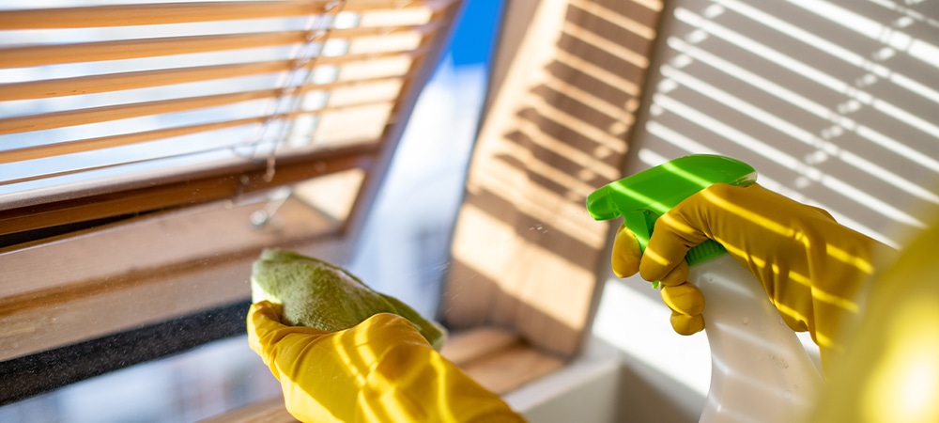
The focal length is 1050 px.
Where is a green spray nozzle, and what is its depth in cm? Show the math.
Location: (668, 194)
Opposite edges: (591, 214), (756, 173)
Size in the image = sqrt((756 - 591)**2 + (214 - 173)**2) = 170 px
Real size ~ 10.7 cm
Distance = focal length * real size / size in the image = 1050 * 10.7 / 170 = 66.1 cm
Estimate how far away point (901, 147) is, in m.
0.842
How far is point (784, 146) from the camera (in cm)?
89.9
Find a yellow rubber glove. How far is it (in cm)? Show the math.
Location: (767, 250)
Opposite edges: (617, 233), (867, 276)
Size in the image = sqrt((867 - 617)**2 + (276 - 233)**2) = 254 px
Real size ~ 14.9 cm
Distance = focal length * real size / size in the image = 1050 * 14.9 / 254 = 61.6 cm
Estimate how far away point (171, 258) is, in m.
0.820
